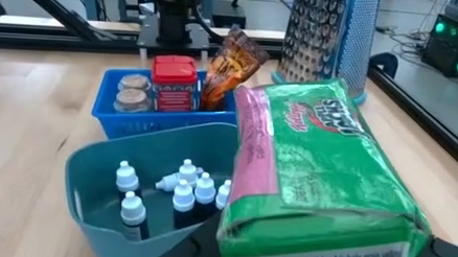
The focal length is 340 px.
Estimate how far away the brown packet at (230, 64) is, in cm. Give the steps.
Physical size: about 9.0 cm
Edge pixels: (201, 96), (252, 41)
Apparent size = sqrt((252 - 201)^2 + (96 - 41)^2) = 75 px
Depth = focal length * physical size / apparent size = 340 * 9.0 / 75 = 40.8 cm
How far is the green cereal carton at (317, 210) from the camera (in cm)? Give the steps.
Physical size: about 3.9 cm
Edge pixels: (225, 210), (419, 210)
Apparent size = 419 - 225 = 194 px
Depth = focal length * physical size / apparent size = 340 * 3.9 / 194 = 6.8 cm
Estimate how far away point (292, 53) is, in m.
0.543
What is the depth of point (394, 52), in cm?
360.5
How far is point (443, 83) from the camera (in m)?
3.087
